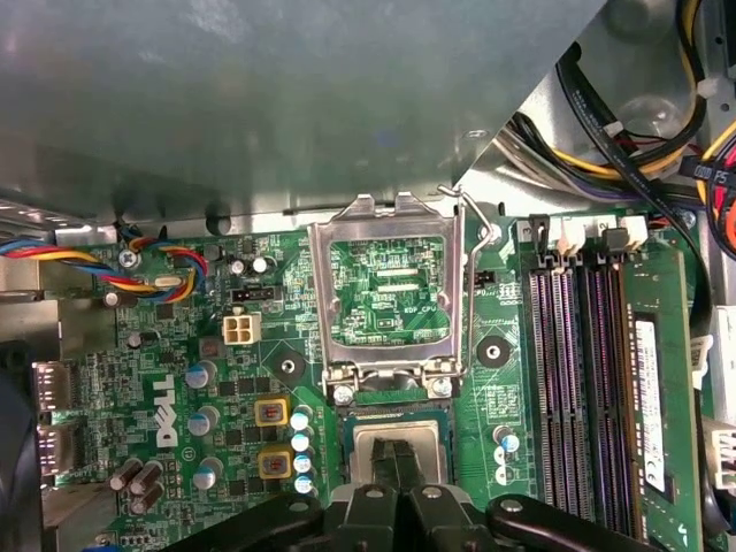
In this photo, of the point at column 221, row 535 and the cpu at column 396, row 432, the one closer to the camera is the point at column 221, row 535.
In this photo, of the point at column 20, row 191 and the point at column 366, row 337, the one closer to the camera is the point at column 20, row 191.
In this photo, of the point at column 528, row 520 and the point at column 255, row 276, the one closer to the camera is the point at column 528, row 520.
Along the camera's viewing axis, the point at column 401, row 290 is 16.7 cm out.
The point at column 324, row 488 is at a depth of 16.2 cm.
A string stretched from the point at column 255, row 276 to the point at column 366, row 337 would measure 4.6 cm.
